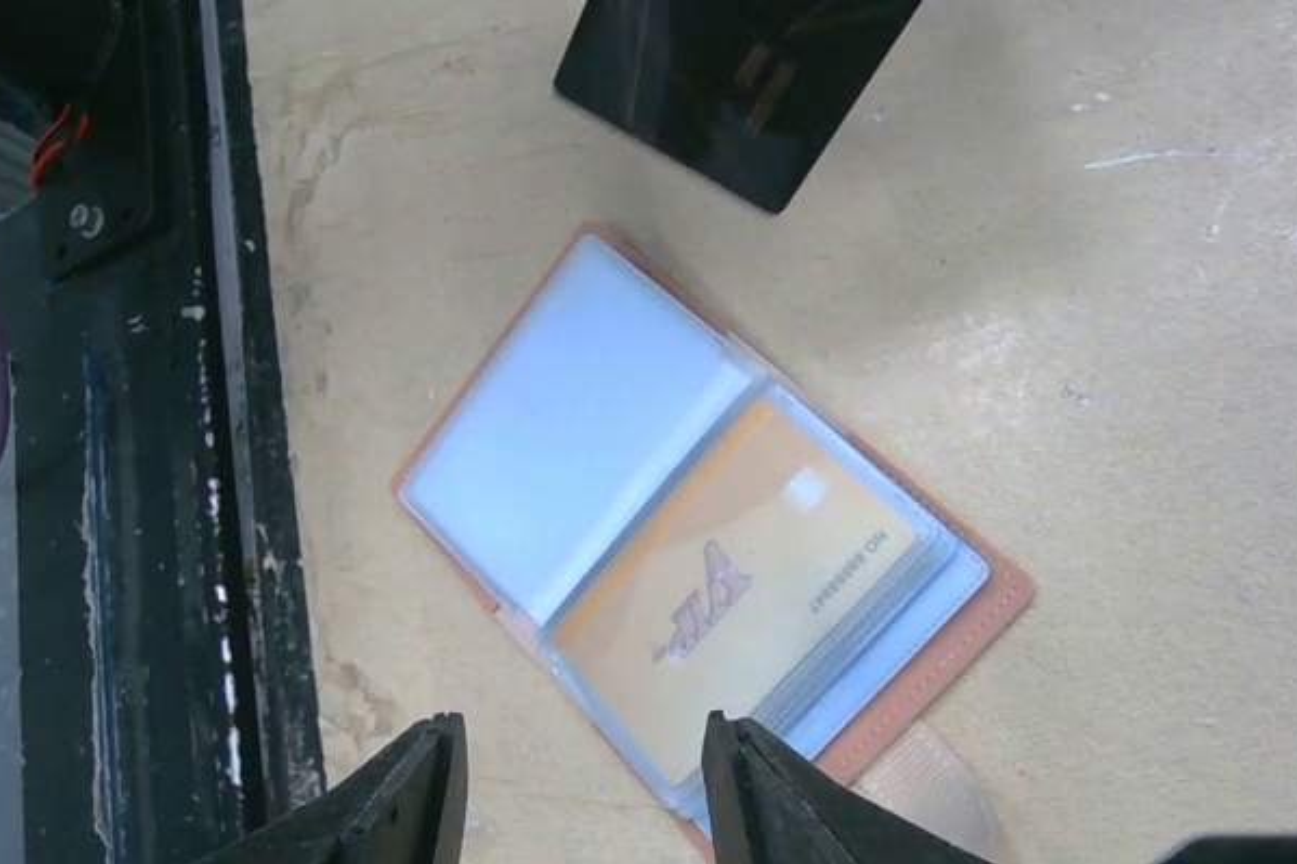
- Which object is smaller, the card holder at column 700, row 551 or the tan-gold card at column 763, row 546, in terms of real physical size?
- the tan-gold card
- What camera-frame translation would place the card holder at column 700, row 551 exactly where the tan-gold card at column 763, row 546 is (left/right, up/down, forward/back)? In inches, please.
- right: 0.6 inches, up: 0.0 inches, back: 0.3 inches
